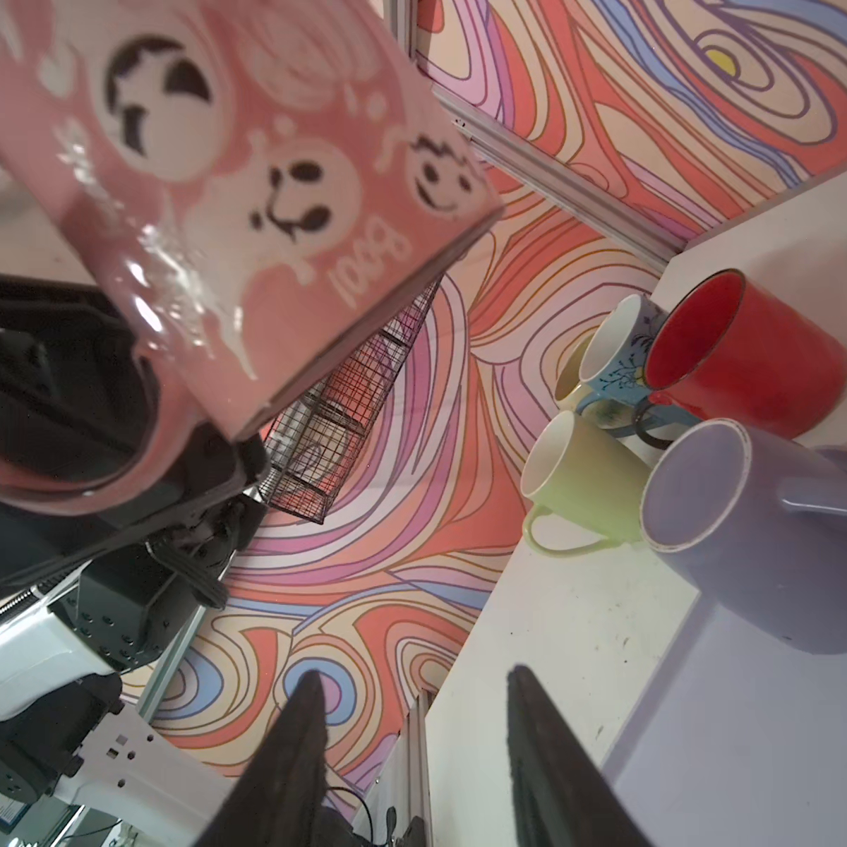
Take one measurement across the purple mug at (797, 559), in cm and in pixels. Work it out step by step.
Actual size ≈ 8.3 cm
Edge pixels: (767, 632), (838, 465)
Size in the image = √((838 − 767)² + (632 − 465)²) = 181 px
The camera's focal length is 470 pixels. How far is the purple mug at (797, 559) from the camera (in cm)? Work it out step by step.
Distance from the camera = focal length × actual size / size in the image = 470 × 8.3 / 181 = 21.6 cm
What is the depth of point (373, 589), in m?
0.748
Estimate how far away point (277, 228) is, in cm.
8.1
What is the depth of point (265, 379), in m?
0.087
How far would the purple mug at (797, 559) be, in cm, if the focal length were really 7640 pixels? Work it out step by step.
Distance from the camera = focal length × actual size / size in the image = 7640 × 8.3 / 181 = 350.3 cm
